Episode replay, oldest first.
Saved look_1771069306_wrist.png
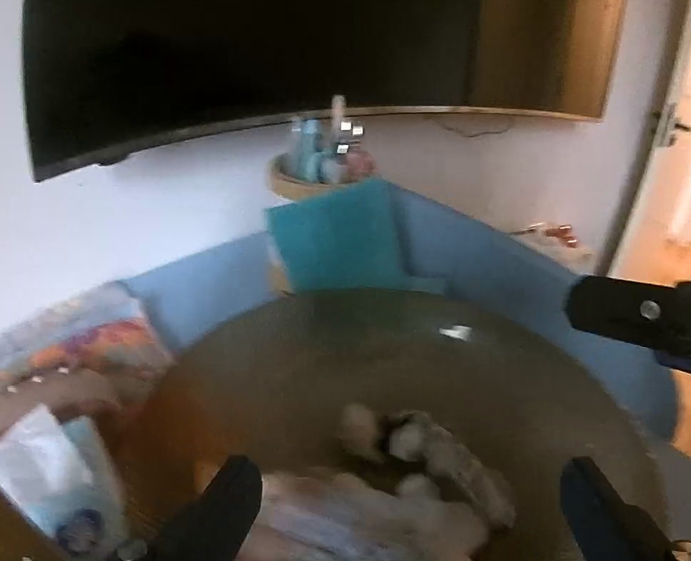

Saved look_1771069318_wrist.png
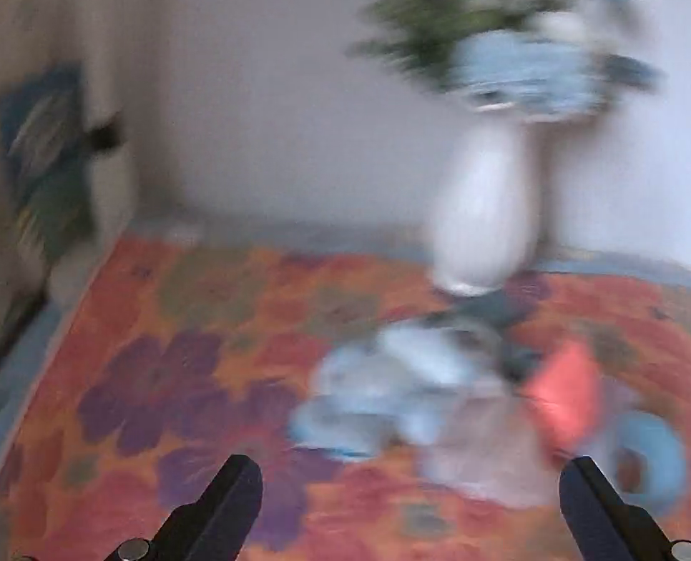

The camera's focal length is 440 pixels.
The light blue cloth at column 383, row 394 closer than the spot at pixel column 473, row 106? Yep.
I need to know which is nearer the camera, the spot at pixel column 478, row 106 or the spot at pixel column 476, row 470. The spot at pixel column 476, row 470.
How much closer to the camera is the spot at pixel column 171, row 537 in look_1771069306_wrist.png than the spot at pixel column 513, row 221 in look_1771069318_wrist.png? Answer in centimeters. 25.7 centimetres.
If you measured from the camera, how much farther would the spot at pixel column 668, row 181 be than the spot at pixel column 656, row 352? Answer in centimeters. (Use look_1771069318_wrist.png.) 10.2 centimetres.
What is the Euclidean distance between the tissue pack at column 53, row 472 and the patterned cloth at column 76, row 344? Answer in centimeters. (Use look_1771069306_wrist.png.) 19.0 centimetres.
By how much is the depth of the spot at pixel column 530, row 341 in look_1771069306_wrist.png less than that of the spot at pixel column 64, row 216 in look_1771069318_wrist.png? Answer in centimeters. 12.7 centimetres.
